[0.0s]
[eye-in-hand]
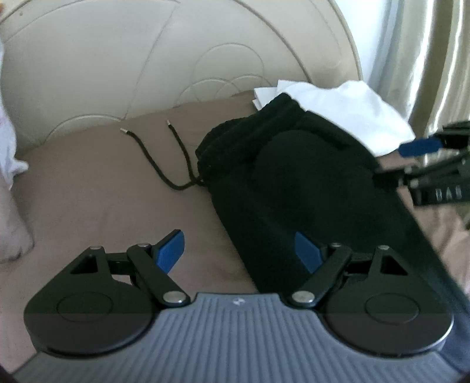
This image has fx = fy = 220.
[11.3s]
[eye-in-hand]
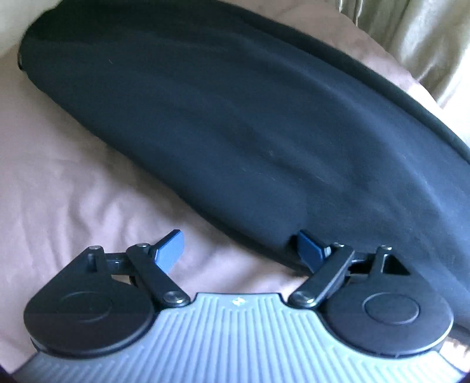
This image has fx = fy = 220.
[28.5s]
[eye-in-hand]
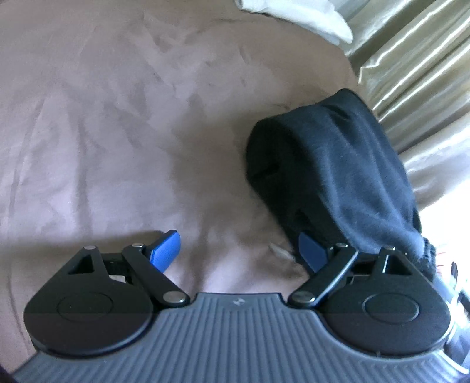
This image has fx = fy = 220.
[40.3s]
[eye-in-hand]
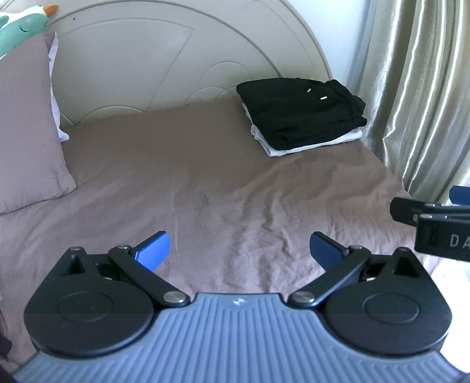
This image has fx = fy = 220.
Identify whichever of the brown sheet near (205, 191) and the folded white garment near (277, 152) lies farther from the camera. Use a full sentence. Between the brown sheet near (205, 191) and the folded white garment near (277, 152), the object deeper in the scene is the folded white garment.
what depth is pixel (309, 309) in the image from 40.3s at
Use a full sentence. The depth of pixel (309, 309) in the image from 40.3s is 61 mm.
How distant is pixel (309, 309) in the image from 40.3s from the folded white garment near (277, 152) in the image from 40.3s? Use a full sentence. The distance separating the folded white garment near (277, 152) in the image from 40.3s and pixel (309, 309) in the image from 40.3s is roughly 456 mm.
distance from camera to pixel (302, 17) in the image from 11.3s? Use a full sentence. Pixel (302, 17) in the image from 11.3s lies at roughly 265 mm from the camera.
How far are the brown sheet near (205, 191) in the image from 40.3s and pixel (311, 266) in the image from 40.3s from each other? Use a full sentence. A straight line from the brown sheet near (205, 191) in the image from 40.3s to pixel (311, 266) in the image from 40.3s would be 236 mm long.
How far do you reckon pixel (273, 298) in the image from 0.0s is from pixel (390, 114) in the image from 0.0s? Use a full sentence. Pixel (390, 114) in the image from 0.0s lies at a distance from pixel (273, 298) in the image from 0.0s of about 513 mm.
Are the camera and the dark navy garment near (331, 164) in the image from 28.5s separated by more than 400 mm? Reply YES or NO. NO
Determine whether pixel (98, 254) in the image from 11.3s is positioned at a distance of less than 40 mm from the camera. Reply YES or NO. NO
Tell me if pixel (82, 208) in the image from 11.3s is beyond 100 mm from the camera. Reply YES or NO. YES
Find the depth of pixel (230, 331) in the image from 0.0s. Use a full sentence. The range from the camera to pixel (230, 331) in the image from 0.0s is 51 mm.
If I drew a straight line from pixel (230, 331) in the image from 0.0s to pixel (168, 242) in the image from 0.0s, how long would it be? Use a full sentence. Pixel (230, 331) in the image from 0.0s and pixel (168, 242) in the image from 0.0s sit about 78 mm from each other.
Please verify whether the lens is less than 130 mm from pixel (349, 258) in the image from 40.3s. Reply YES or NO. YES
